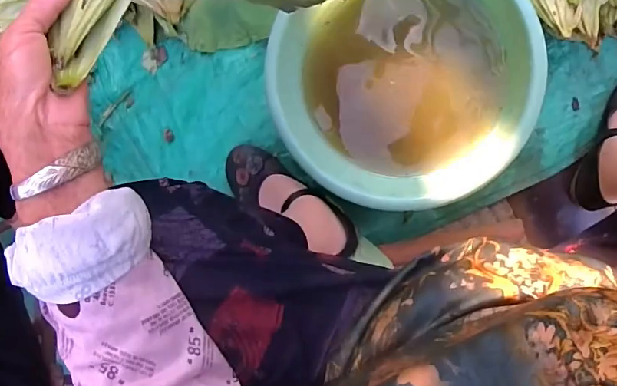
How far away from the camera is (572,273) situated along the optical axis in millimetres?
307

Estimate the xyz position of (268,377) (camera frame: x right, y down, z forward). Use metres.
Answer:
(-0.038, 0.141, 0.352)

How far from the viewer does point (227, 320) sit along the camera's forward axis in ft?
1.09

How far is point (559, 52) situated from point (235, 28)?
47.9cm

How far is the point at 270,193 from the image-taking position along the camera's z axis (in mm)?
658

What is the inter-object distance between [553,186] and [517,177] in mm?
58

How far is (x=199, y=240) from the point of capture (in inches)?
13.10

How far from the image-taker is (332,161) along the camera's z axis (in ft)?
2.09

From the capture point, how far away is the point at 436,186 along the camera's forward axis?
1.900ft

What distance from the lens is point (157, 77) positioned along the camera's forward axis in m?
0.73

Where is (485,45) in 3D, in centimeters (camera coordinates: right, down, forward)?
(22.5, -20.0, 57.4)

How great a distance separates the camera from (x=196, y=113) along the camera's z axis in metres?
0.72

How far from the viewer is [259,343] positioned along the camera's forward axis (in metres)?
0.34

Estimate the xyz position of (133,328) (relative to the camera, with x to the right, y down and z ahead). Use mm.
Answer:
(-108, 74, 258)
